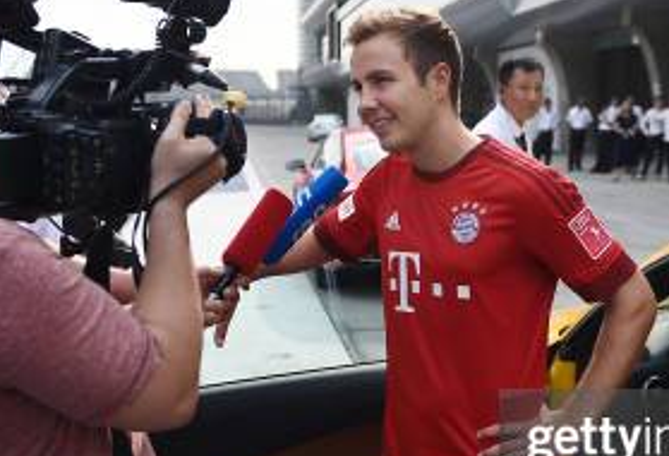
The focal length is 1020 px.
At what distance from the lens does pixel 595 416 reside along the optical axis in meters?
2.02

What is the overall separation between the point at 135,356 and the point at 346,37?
4.00 ft

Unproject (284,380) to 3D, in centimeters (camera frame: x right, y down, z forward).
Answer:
(-12, 37, 247)

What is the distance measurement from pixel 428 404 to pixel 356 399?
50 cm

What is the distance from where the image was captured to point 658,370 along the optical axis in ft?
9.35

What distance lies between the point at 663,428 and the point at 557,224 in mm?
1093

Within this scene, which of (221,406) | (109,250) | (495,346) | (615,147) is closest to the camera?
(109,250)

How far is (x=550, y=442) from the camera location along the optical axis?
199 centimetres

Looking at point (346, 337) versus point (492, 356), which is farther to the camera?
point (346, 337)

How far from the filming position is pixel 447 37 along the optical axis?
7.10 ft

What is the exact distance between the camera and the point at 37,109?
136 cm

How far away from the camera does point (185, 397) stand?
1.26 m

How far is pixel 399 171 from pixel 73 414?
1.19 meters

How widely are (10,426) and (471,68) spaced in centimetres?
4696

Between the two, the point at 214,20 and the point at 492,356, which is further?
the point at 492,356

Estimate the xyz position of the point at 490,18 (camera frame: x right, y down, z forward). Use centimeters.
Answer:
(507, -678, 3340)

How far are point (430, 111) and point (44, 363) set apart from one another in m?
1.15

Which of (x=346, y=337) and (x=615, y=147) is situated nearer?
(x=346, y=337)

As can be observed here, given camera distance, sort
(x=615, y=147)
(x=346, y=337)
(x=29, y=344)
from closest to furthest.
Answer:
(x=29, y=344)
(x=346, y=337)
(x=615, y=147)

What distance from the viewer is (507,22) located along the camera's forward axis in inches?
1295

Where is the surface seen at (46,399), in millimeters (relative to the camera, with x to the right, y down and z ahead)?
(-337, 202, 1194)

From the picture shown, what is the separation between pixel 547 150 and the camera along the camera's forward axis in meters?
23.2

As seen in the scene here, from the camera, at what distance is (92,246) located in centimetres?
149
